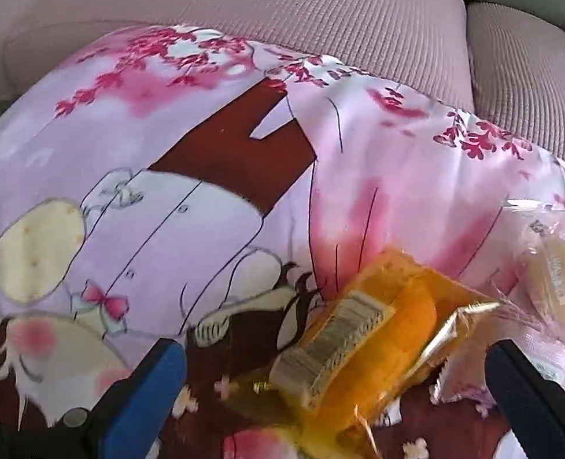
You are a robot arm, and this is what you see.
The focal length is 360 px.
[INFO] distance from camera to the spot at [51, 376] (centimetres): 13.4
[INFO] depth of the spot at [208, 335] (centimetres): 15.5
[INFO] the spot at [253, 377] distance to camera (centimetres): 15.0
